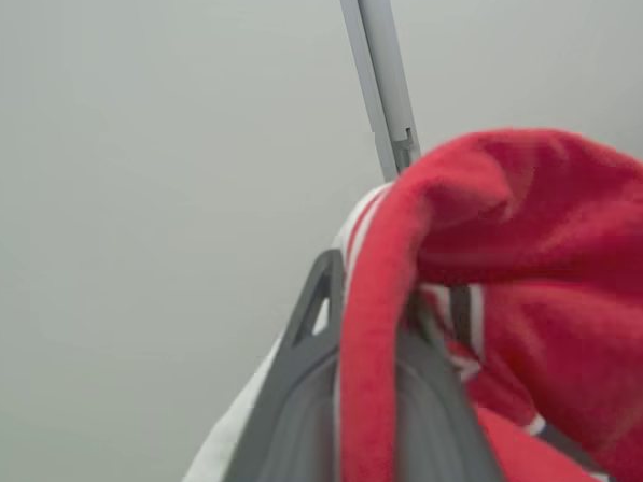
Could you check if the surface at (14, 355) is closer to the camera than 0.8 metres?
yes
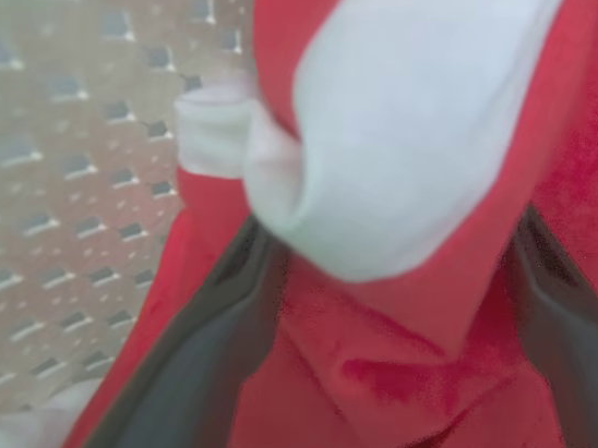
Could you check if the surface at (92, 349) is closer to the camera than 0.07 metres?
no
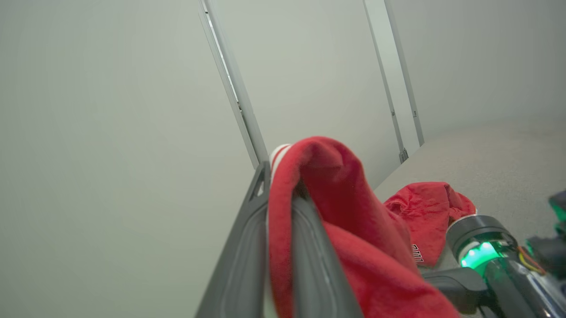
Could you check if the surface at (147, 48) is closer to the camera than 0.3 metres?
no
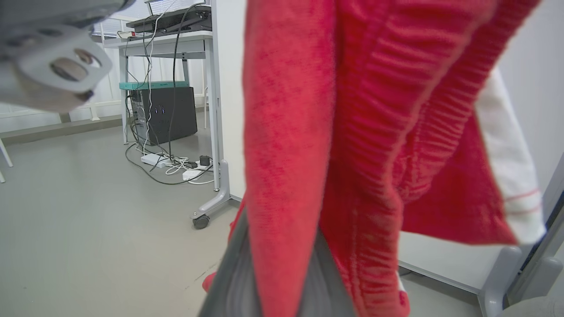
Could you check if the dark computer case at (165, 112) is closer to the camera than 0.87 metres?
no
